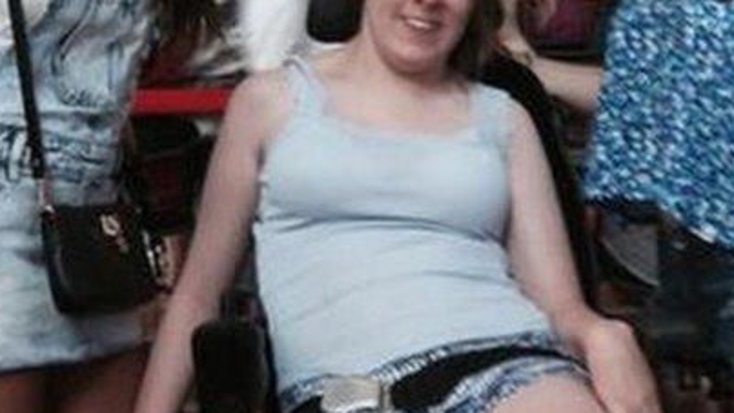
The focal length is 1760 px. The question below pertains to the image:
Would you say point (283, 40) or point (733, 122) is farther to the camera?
point (283, 40)

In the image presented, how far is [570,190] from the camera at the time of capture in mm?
2938

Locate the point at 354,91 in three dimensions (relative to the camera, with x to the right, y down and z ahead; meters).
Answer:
(-0.02, -0.18, 2.76)

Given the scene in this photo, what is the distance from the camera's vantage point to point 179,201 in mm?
4135

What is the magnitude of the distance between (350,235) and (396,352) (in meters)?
0.20

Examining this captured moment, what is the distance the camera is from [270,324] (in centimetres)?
274

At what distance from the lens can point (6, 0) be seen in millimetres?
2452

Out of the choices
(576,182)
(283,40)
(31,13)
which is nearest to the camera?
(31,13)

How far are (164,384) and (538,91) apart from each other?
84cm

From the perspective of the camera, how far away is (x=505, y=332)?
264 centimetres

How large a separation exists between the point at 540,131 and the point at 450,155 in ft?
1.02

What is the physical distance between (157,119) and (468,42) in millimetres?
3418

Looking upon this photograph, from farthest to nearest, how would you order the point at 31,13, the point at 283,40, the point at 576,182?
the point at 283,40
the point at 576,182
the point at 31,13

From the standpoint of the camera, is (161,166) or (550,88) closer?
(550,88)

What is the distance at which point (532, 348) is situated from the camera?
264 cm

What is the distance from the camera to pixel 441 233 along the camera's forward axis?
8.83 ft

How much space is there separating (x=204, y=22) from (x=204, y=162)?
78.9 inches

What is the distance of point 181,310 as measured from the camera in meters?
2.69

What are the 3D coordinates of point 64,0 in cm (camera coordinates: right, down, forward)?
(-43, -29, 248)

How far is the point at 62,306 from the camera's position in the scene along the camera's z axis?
245cm

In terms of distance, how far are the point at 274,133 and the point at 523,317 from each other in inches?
19.0

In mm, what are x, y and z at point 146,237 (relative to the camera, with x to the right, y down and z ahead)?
(-336, 47, 2697)

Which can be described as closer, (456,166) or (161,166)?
(456,166)
